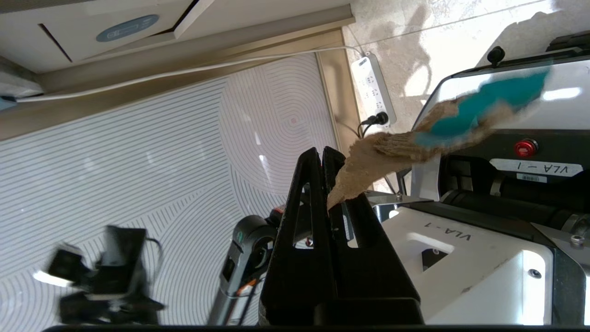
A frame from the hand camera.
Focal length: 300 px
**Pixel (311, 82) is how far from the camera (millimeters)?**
Roughly 1024 millimeters.

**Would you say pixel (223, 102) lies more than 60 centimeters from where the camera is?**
Yes.

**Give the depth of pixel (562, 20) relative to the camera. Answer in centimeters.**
Roughly 54.3 centimeters.

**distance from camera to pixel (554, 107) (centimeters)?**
Roughly 39.7 centimeters.

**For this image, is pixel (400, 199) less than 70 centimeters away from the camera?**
Yes.

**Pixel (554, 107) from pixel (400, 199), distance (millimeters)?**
Roughly 237 millimeters.

